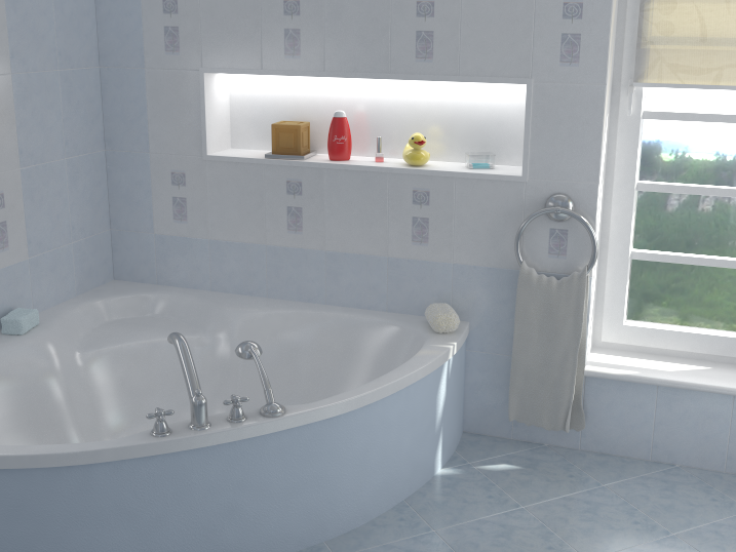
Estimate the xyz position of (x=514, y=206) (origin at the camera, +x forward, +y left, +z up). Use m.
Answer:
(3.21, -0.52, 0.25)

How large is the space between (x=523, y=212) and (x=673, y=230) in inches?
21.8

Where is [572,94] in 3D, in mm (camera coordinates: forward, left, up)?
(3044, -688, 611)

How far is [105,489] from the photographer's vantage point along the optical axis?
7.99 ft

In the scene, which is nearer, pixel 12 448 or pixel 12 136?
pixel 12 448

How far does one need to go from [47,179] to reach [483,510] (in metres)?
1.99

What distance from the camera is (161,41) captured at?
3.52 metres

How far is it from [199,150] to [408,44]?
95 centimetres

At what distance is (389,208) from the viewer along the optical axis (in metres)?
3.37

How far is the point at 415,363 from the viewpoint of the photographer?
117 inches

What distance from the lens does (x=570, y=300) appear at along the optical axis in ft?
10.4

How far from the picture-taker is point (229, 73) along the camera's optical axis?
11.3 ft

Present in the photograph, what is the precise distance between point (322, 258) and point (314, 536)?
45.1 inches

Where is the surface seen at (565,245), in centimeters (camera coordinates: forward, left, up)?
(319, -69, 11)

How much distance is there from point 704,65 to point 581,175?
1.80ft

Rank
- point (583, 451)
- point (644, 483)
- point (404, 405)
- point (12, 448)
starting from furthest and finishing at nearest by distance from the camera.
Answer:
point (583, 451)
point (644, 483)
point (404, 405)
point (12, 448)

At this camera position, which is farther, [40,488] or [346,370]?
[346,370]

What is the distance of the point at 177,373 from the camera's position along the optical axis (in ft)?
11.3

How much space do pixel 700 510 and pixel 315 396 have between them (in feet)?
4.62

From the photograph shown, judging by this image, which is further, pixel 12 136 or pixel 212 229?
pixel 212 229

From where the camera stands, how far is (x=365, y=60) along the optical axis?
326 centimetres

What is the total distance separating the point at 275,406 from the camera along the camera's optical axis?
2594 millimetres

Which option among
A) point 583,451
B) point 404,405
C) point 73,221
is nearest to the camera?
point 404,405
